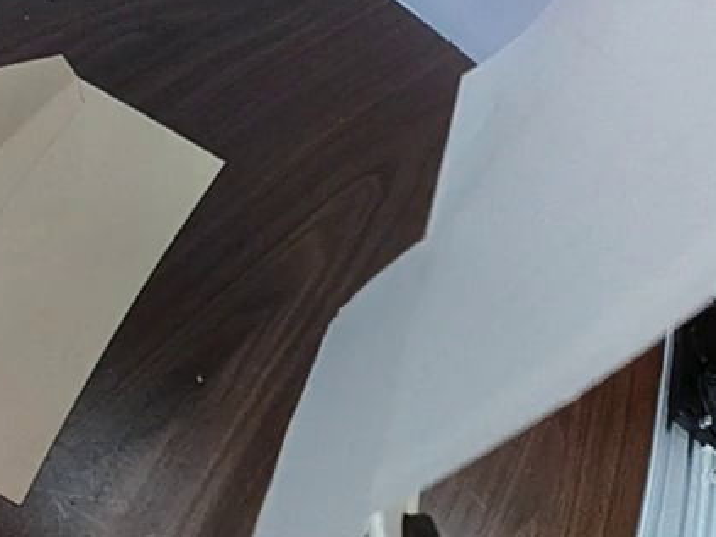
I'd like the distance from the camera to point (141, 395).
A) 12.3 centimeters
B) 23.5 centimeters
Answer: B) 23.5 centimeters
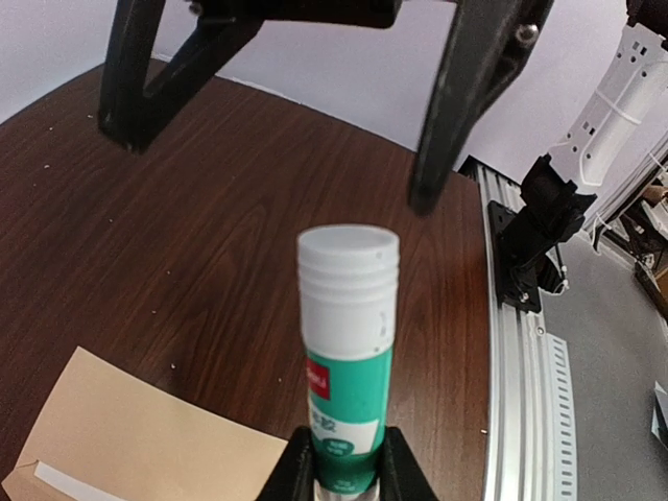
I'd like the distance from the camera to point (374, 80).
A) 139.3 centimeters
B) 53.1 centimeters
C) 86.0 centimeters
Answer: B) 53.1 centimeters
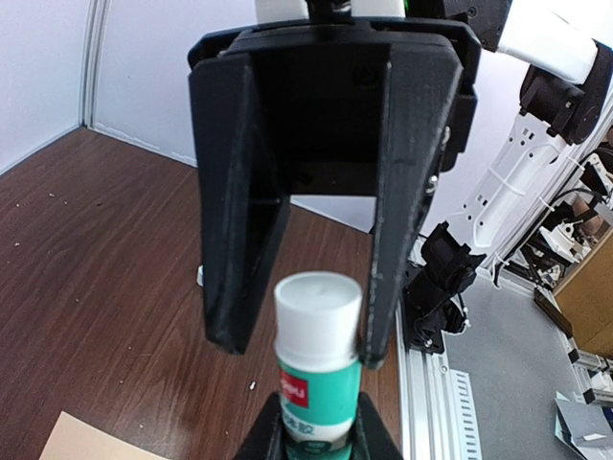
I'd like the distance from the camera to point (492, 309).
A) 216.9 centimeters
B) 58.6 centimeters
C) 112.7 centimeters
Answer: B) 58.6 centimeters
